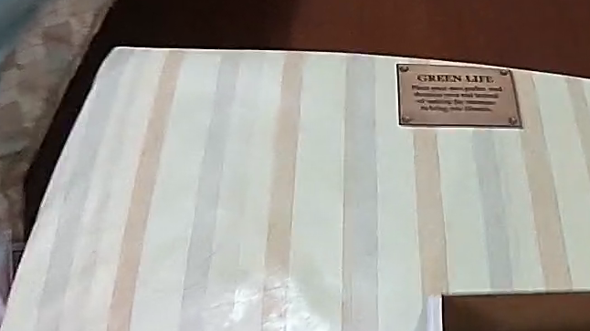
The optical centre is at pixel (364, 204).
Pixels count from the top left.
Operator: Using the camera axes x right, y down, z forward, what are the x, y, z coordinates of the brown plaque in inches?
Robot: (2.1, -2.8, 13.2)
